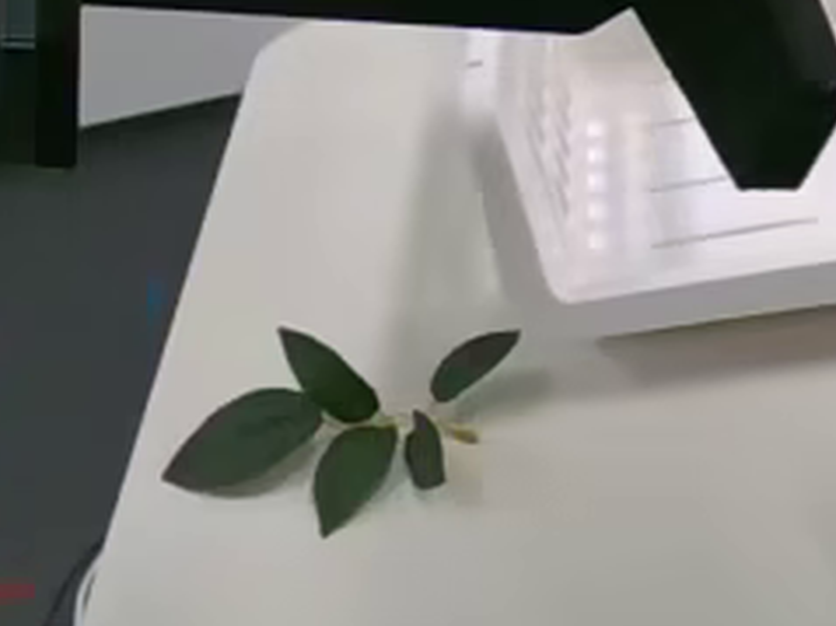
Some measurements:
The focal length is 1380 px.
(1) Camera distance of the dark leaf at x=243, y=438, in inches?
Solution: ~23.3 in.
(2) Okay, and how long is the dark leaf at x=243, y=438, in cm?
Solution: ~6.6 cm.
